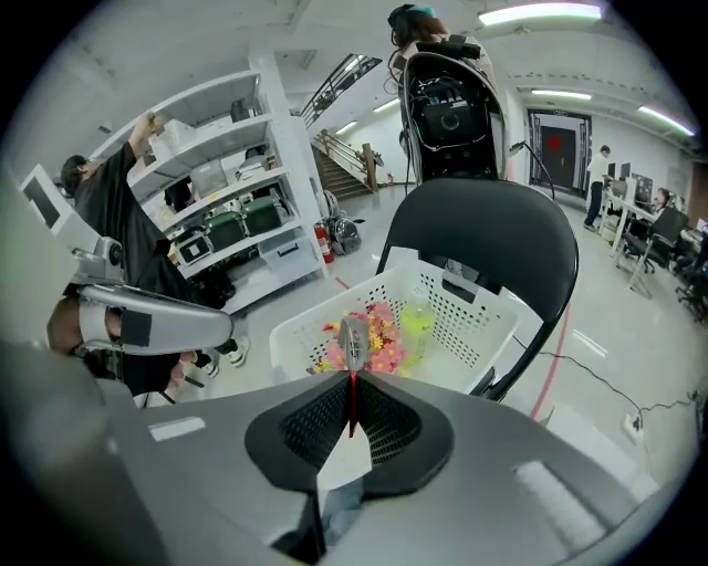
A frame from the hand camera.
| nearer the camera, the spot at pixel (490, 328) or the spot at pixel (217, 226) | The spot at pixel (490, 328). |
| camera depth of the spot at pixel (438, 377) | 338 mm. |
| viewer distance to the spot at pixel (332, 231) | 1775 mm. |
